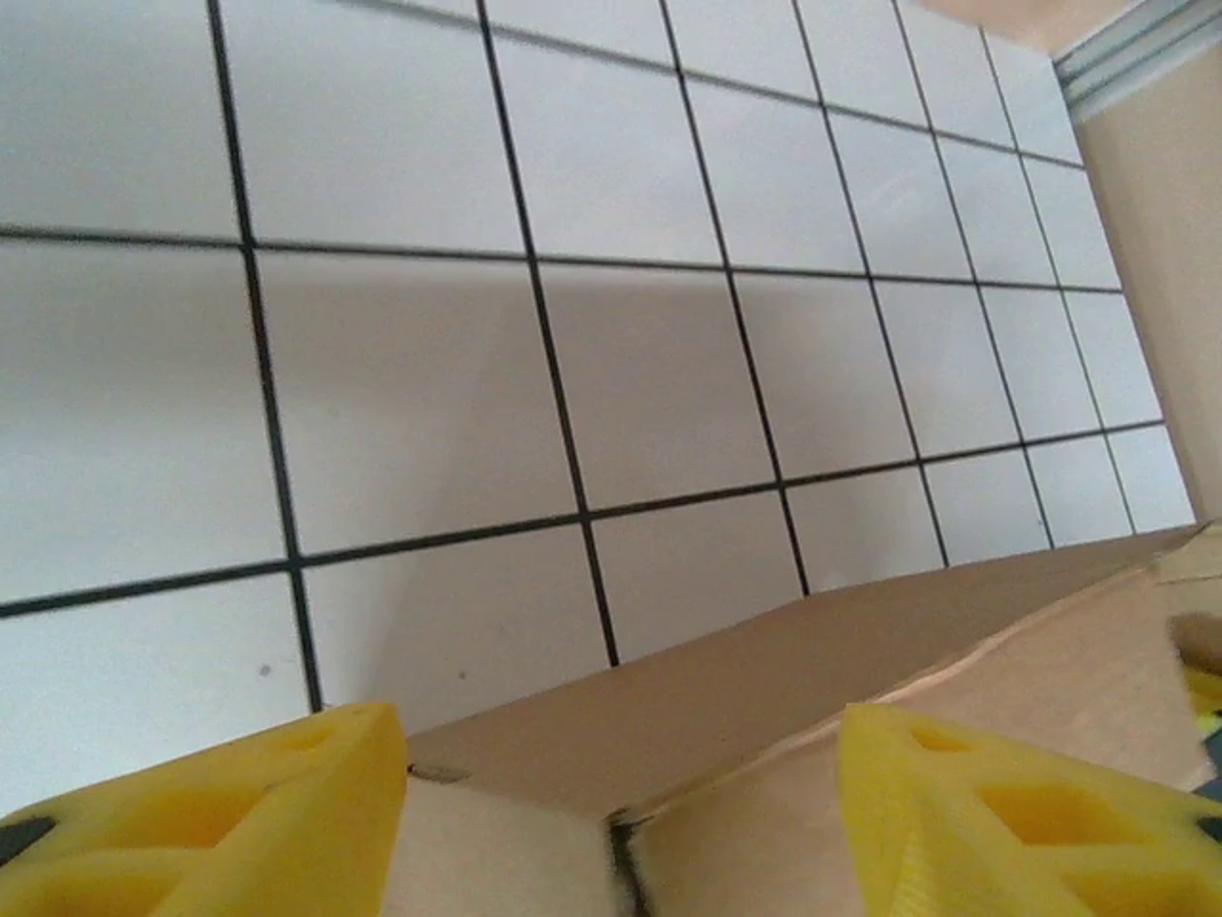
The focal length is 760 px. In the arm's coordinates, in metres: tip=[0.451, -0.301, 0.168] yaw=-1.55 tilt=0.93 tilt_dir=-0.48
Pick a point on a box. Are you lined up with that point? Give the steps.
Box: at (663, 784)
Where the gripper would land if lowered vertically: (330, 723)
Error right in the image: about 0.015 m
Error up in the image: about -0.006 m
Image right, in the arm's axes = (cos(yaw), sin(yaw)) = (cos(-1.55), sin(-1.55)) = (0.021, -1.000)
Image up, in the arm's axes = (-sin(yaw), cos(yaw)) = (1.000, 0.021)
Move = error right * image right + error up * image up = 0.015 * (0.021, -1.000) + (-0.006) * (1.000, 0.021) = (-0.006, -0.015) m
Target = tip + move = (0.451, -0.301) + (-0.006, -0.015) = (0.445, -0.316) m
Distance to move = sqrt((-0.006)^2 + (-0.015)^2) = 0.016 m
Lined up (within 0.02 m)? 0.016 < 0.02, so yes
